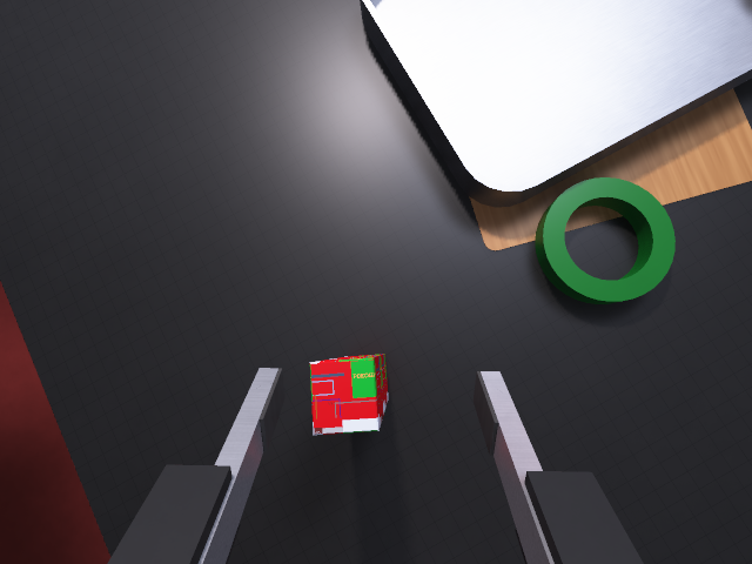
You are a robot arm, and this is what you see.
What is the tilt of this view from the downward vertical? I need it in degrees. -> 9
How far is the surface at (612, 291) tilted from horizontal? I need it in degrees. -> 0
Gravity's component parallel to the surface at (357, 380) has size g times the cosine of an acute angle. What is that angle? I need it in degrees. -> 90
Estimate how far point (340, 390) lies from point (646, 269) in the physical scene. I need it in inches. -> 12
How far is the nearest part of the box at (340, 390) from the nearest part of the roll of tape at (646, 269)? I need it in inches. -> 7
